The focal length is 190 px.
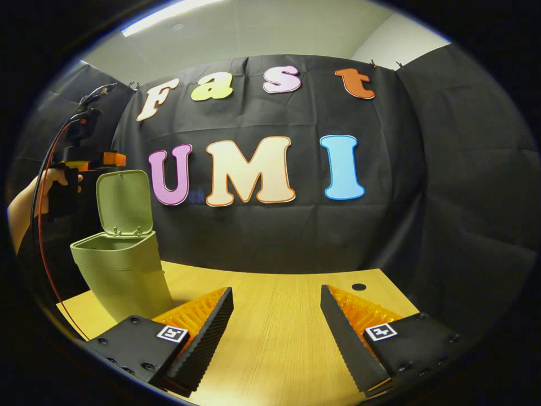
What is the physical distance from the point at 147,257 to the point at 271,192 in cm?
51.7

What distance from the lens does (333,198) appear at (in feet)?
2.227

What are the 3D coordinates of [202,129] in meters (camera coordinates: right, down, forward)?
(-0.319, -0.387, 0.736)

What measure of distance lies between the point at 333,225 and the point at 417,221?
45.7 centimetres

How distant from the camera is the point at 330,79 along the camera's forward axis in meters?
0.686

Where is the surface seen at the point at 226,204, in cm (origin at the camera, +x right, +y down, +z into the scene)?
(-18.3, 0.6, 72.9)

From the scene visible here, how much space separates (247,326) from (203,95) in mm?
1127

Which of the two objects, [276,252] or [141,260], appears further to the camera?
[276,252]

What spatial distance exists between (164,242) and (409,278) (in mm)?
1291

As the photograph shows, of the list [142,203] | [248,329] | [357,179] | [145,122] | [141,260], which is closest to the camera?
[141,260]

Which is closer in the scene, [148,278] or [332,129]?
[148,278]

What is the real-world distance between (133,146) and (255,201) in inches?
32.39

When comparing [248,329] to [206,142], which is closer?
[248,329]

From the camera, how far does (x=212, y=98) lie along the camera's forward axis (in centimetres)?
73.6

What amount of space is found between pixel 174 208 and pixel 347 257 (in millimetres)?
807

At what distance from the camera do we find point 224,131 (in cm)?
73.1

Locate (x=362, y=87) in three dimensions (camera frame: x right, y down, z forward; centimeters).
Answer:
(47.7, -70.5, 66.8)

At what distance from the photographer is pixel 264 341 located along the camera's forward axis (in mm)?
315

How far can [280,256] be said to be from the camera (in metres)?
0.714

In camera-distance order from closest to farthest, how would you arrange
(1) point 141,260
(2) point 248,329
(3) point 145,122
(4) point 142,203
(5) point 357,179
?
(1) point 141,260 → (2) point 248,329 → (4) point 142,203 → (5) point 357,179 → (3) point 145,122

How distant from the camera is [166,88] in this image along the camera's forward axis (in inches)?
29.87

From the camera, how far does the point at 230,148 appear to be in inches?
28.63

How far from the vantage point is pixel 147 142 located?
29.93 inches
